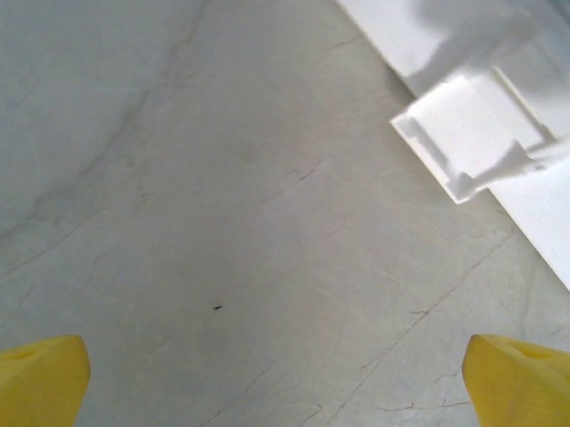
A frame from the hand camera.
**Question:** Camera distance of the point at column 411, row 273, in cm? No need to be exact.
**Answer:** ~17 centimeters

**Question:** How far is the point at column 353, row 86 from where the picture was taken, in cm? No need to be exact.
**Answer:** ~18 centimeters

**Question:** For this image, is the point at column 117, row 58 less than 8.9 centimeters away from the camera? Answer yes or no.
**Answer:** no

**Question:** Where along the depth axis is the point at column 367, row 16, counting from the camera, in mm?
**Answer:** ~165 millimeters

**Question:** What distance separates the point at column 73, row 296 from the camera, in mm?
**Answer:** ~139 millimeters

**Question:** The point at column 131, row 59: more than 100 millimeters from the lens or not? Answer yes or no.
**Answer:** yes

